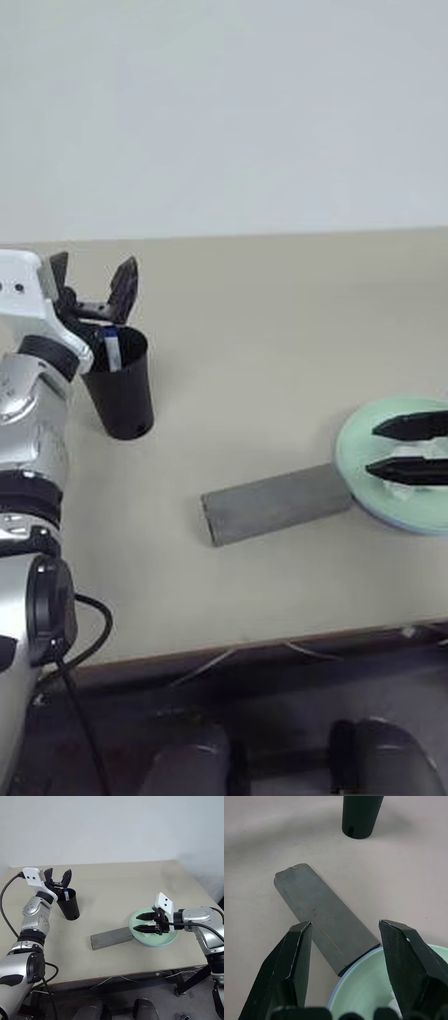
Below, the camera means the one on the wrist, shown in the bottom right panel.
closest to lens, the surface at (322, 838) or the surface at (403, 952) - the surface at (403, 952)
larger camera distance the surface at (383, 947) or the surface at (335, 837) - the surface at (335, 837)
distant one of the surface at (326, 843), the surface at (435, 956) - the surface at (326, 843)
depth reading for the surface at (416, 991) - 63 mm
